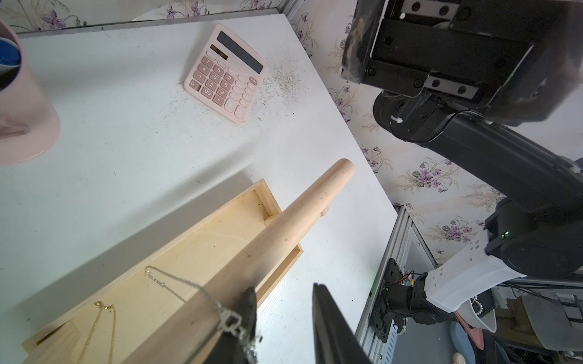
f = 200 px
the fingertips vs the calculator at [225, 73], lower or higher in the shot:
lower
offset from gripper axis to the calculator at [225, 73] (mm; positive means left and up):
(+118, +80)
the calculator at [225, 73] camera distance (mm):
388
